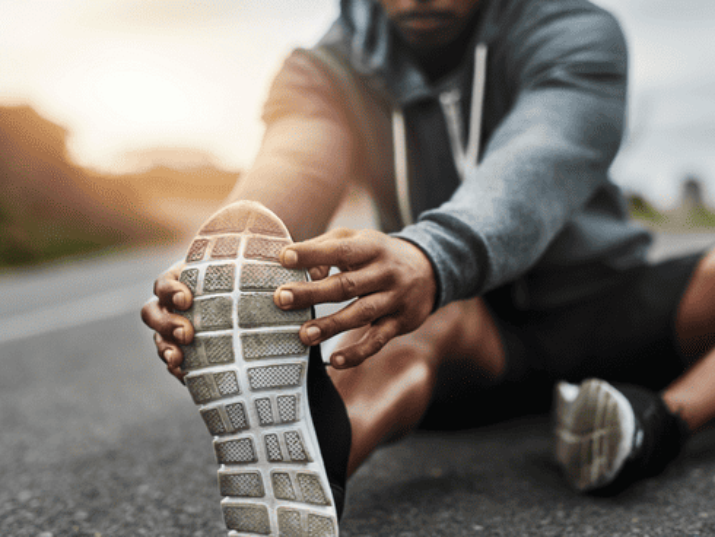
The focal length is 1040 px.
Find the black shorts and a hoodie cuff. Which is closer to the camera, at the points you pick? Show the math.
Black shorts: at (571, 346), depth ≈ 122.3 cm
Hoodie cuff: at (445, 261), depth ≈ 87.7 cm
Depths: 87.7 < 122.3
Closer: hoodie cuff
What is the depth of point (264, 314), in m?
0.848
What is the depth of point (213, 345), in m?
0.860
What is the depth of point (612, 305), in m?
1.226
